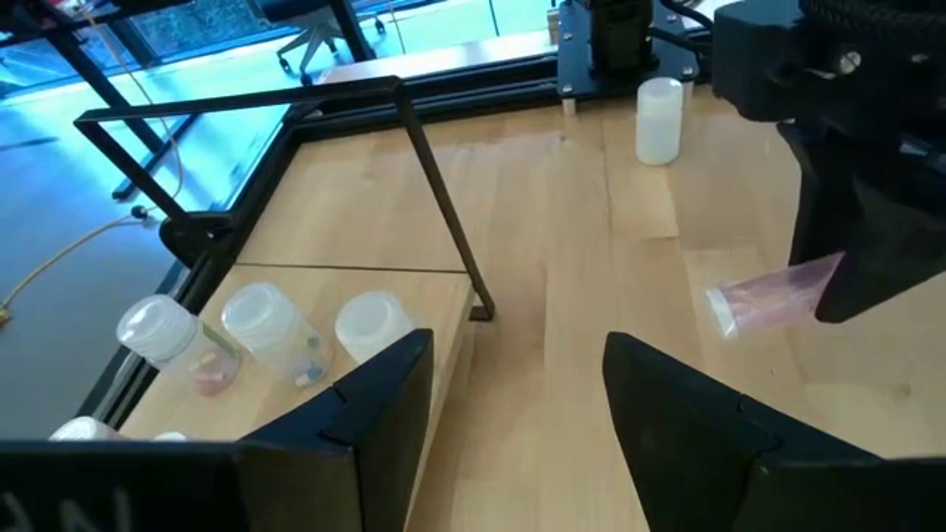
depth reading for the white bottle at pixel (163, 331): 0.256 m
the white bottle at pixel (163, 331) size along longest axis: 0.067 m
